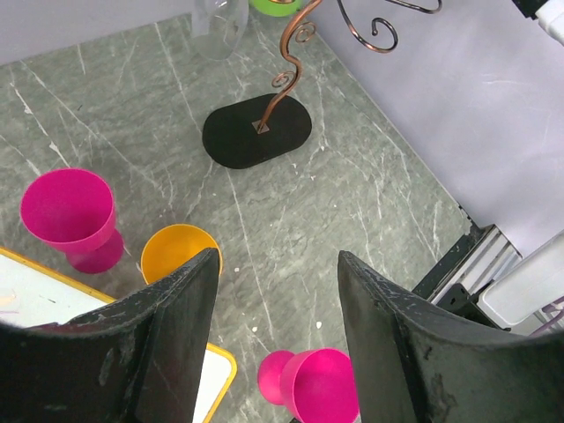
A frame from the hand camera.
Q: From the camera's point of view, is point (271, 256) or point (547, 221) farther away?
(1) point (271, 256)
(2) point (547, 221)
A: 2
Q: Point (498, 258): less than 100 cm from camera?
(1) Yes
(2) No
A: 1
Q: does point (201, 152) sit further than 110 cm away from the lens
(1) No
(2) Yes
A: 1
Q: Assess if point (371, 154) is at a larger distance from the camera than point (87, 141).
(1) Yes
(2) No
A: 1
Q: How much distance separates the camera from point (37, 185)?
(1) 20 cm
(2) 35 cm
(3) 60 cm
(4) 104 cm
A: 2
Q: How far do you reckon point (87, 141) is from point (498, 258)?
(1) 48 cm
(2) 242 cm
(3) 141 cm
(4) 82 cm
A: 4
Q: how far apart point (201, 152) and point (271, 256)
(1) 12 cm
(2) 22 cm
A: 2
